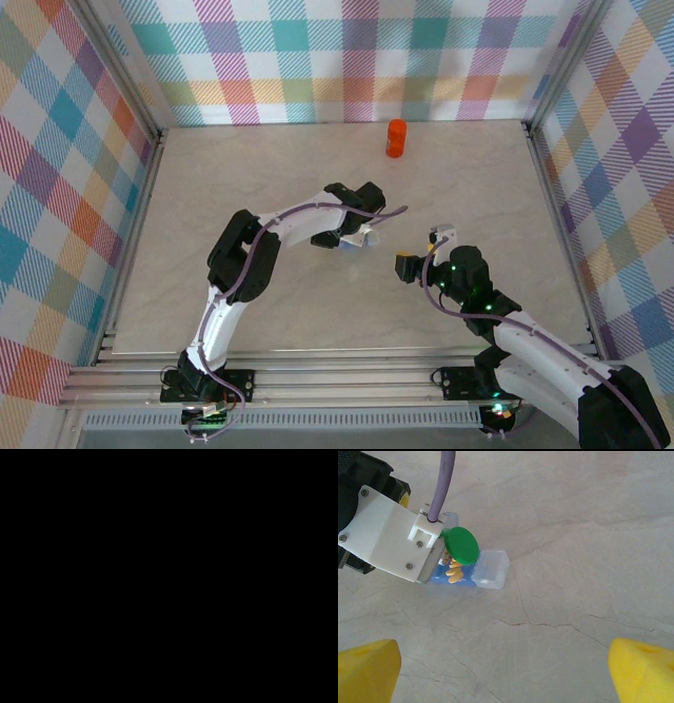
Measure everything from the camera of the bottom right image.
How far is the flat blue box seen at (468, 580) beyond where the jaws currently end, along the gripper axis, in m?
0.142 metres
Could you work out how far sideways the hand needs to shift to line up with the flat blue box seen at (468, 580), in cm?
left: 3.3 centimetres
